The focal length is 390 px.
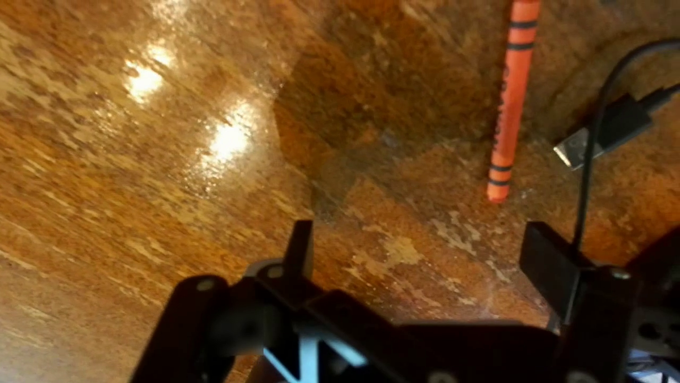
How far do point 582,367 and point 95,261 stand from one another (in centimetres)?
19.8

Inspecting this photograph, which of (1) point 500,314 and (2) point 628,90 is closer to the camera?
(2) point 628,90

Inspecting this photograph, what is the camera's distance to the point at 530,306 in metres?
0.203

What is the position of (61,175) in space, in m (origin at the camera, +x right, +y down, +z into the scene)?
(-0.115, -0.007, 0.160)

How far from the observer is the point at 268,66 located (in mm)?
136

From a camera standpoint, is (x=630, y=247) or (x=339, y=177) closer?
(x=339, y=177)

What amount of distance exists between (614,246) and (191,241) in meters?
0.195

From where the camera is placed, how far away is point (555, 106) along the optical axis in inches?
5.67

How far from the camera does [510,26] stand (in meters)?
0.127

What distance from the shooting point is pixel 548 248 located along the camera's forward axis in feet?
0.462

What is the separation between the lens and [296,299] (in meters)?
0.101

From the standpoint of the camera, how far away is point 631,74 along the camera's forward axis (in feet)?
0.451

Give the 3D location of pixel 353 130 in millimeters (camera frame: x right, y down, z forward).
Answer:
(4, -24, 149)

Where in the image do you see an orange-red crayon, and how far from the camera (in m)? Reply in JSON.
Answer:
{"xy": [513, 100], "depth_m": 0.137}

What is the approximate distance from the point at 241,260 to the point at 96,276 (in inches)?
2.88

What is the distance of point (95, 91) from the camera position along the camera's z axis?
0.462ft

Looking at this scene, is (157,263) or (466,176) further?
(157,263)

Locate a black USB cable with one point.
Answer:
(610, 133)
